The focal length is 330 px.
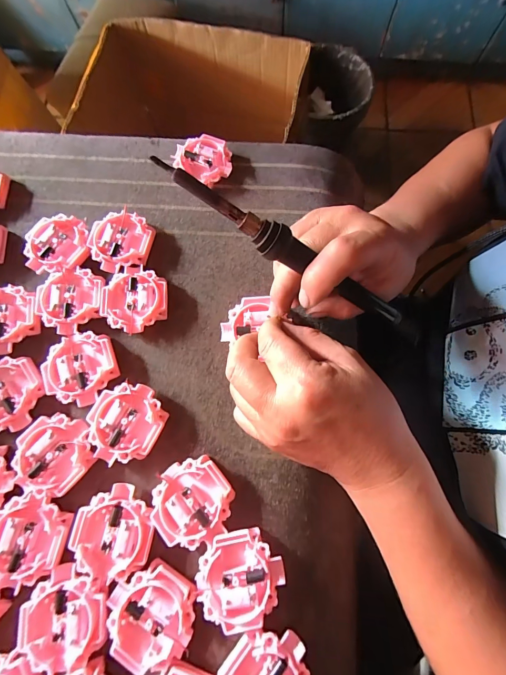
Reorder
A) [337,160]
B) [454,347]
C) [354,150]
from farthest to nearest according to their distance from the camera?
[354,150] > [337,160] > [454,347]

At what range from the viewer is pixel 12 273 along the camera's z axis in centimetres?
29.7

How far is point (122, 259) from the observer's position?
276mm

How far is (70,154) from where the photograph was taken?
314 mm

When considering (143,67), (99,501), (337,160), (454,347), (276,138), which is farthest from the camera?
(276,138)

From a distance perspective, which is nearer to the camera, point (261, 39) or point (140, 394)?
point (140, 394)

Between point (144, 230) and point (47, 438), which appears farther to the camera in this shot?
point (144, 230)

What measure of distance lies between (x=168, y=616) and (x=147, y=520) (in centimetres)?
5.5

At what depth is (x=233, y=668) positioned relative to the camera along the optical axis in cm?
22.3

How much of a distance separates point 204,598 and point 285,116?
0.836 metres

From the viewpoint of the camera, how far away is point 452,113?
1.095 metres

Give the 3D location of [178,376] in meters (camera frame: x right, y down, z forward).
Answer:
(-0.058, 0.027, 0.270)

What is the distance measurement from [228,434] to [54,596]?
142 millimetres

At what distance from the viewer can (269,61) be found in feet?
1.911

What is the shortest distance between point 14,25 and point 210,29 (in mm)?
954

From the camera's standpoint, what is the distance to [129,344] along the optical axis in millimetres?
277

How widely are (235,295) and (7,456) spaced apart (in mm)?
203

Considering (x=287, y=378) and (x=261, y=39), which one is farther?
(x=261, y=39)

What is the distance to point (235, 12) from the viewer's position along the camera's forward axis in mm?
895

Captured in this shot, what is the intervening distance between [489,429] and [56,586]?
313mm

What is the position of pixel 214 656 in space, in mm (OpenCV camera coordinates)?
(-23, 200, 238)

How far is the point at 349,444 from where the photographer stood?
0.198m

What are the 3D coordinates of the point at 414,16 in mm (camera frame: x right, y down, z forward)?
(489, -971, 855)
